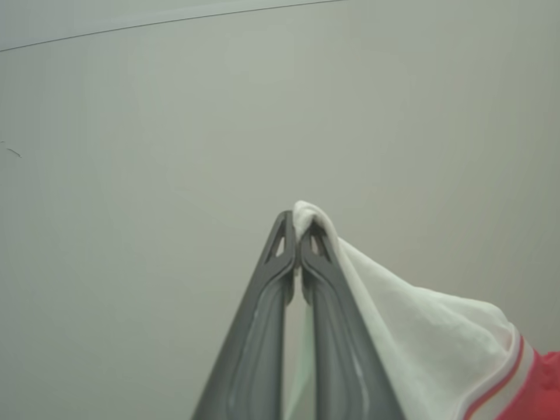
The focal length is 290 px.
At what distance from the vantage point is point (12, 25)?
0.49 metres

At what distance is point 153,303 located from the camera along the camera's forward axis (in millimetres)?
403

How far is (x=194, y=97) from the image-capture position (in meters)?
0.44

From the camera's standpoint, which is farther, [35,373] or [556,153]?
[556,153]

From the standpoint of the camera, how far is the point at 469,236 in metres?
0.43

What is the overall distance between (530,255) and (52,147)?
2.482ft

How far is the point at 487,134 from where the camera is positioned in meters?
0.44

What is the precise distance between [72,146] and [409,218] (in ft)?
1.71

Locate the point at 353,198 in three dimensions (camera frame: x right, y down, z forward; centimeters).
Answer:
(11.2, -1.8, 42.7)

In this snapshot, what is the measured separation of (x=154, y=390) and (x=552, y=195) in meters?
0.67

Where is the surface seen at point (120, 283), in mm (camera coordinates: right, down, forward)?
(-223, 103, 405)

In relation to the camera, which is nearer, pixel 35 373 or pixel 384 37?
pixel 35 373

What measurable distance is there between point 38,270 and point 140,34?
1.289ft

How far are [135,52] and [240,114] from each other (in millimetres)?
201

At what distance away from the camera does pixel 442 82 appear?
1.473ft

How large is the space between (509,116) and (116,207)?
634 millimetres

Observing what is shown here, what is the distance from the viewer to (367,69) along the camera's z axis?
449 mm

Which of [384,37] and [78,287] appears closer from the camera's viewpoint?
[78,287]

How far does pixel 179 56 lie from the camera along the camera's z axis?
446 millimetres

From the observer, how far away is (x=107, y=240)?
1.351 feet

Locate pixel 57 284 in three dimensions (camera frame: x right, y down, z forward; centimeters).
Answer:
(-31.2, 10.5, 40.1)
